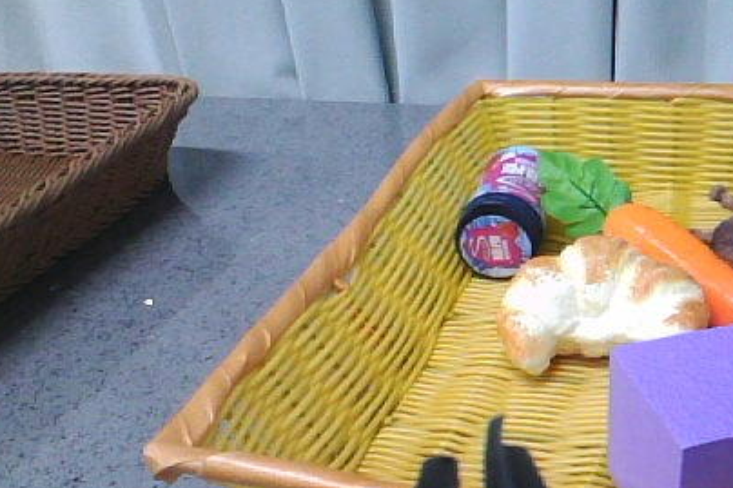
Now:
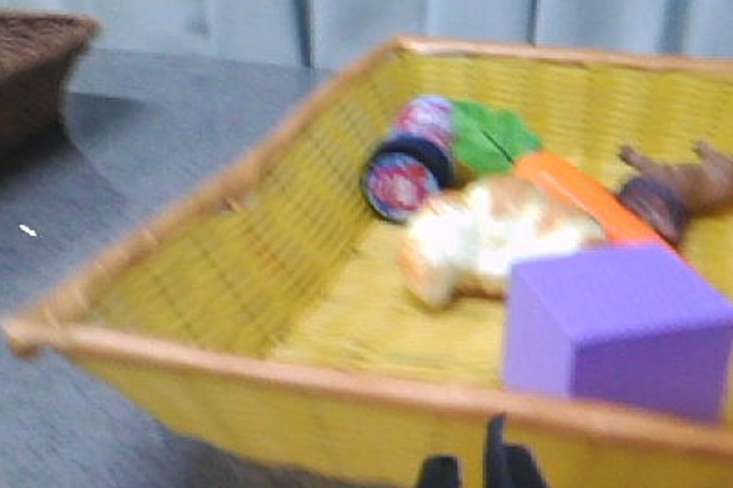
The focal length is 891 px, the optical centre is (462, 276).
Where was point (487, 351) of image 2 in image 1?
[590, 421]
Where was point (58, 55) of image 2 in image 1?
[162, 121]
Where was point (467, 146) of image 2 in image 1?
[557, 197]
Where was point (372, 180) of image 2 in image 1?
[467, 239]
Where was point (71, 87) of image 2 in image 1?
[175, 143]
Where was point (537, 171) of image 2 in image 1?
[630, 223]
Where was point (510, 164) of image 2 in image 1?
[601, 213]
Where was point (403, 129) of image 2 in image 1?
[494, 187]
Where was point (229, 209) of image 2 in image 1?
[335, 290]
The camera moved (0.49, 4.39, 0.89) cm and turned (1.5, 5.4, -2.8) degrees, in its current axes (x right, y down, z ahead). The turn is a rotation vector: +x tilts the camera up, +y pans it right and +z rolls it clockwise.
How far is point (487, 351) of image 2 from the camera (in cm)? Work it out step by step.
In image 1: (590, 421)
Lens distortion: small
With the camera's turn undone = (590, 421) rotated by (-1.5, -5.4, 2.8) degrees = (498, 448)
Shift in y = 448 − 351 = 97 px
Pixels from centre = 448 − 276 = 172 px
Depth = (focal length × move down − pixels from centre × move ahead) ÷ shift = (891 × 4.39 − 172 × 0.89) ÷ 97 = (3911.49 − 153.08) ÷ 97 = 3758.41 ÷ 97 = 38.7 cm
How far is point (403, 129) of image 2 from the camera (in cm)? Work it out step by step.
In image 1: (494, 187)
Lens distortion: small
With the camera's turn undone = (494, 187) rotated by (-1.5, -5.4, 2.8) degrees = (414, 210)
Shift in y = 210 − 129 = 81 px
Pixels from centre = 210 − 276 = -66 px
Depth = (focal length × move down − pixels from centre × move ahead) ÷ shift = (891 × 4.39 − (-66) × 0.89) ÷ 81 = (3911.49 − (-58.74)) ÷ 81 = 3970.23 ÷ 81 = 49.0 cm
